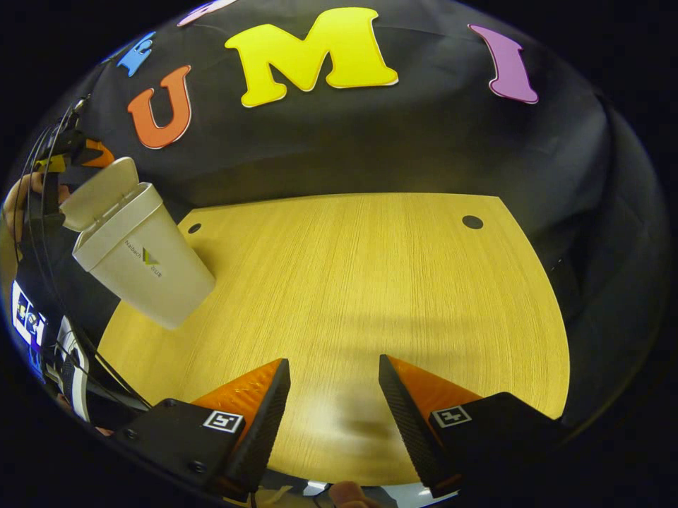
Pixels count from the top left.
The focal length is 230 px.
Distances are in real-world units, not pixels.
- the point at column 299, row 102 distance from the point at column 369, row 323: 21.2 inches
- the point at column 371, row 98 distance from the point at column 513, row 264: 19.6 inches
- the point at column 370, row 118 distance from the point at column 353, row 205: 10.5 inches
